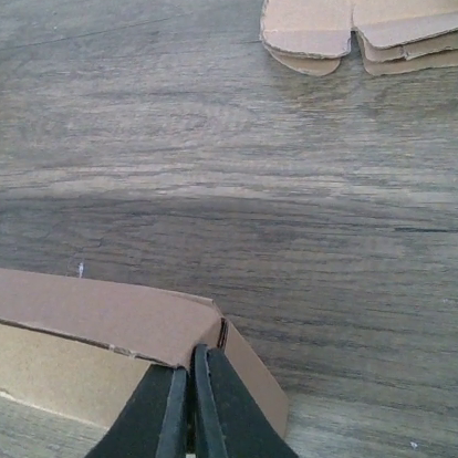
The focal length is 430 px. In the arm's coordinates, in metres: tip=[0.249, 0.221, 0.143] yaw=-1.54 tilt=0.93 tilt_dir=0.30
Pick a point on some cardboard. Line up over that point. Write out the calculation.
Cardboard: at (65, 346)
Going straight down, the gripper lands at: (189, 375)
Offset right in the image ~ -0.033 m
Offset up in the image ~ 0.008 m
Image right, in the arm's axes = (cos(yaw), sin(yaw)) = (cos(-1.54), sin(-1.54)) = (0.031, -1.000)
Image up, in the arm's axes = (-sin(yaw), cos(yaw)) = (1.000, 0.031)
Move = offset right * image right + offset up * image up = -0.033 * (0.031, -1.000) + 0.008 * (1.000, 0.031) = (0.007, 0.033) m
Target = tip + move = (0.249, 0.221) + (0.007, 0.033) = (0.256, 0.254) m
Distance to move = sqrt(0.007**2 + 0.033**2) = 0.034 m
Lined up before the move (within 0.02 m)? 0.034 >= 0.02, so no
